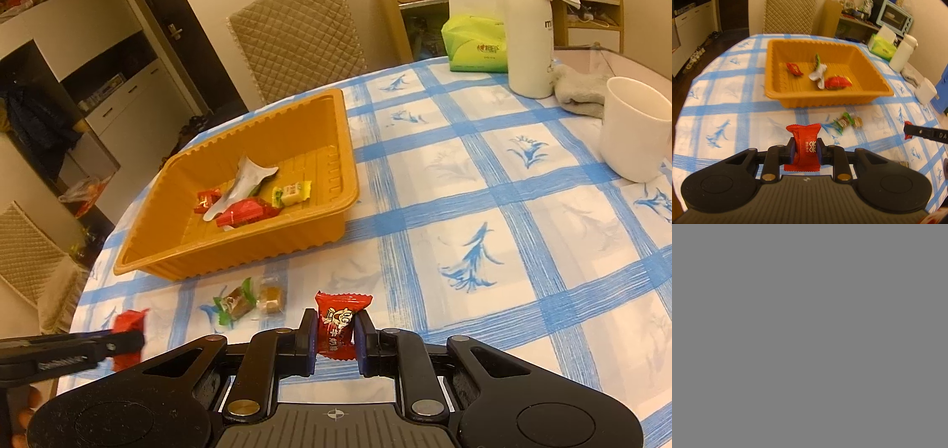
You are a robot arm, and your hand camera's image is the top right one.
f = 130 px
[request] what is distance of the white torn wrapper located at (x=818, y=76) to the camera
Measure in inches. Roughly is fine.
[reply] 11
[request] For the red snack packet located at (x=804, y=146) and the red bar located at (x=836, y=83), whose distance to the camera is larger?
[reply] red bar
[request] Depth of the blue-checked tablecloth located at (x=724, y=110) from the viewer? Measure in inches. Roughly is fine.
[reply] 9
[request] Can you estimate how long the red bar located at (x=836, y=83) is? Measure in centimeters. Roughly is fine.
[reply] 6
